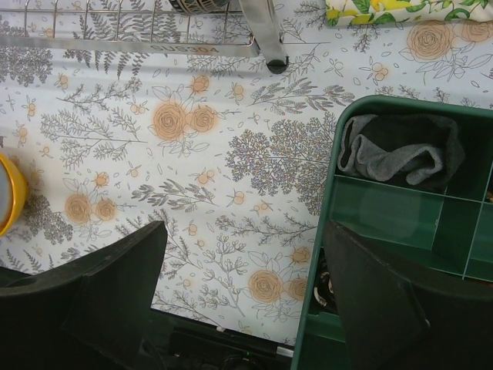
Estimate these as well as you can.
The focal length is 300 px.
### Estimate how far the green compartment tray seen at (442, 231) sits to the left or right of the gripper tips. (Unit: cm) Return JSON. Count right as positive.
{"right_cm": 18.7}

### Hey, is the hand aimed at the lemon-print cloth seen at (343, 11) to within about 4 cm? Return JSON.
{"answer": false}

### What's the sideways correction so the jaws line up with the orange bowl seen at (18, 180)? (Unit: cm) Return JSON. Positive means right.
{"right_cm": -27.6}

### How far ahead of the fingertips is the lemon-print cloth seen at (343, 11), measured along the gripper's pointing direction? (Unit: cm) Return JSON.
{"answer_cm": 22.3}

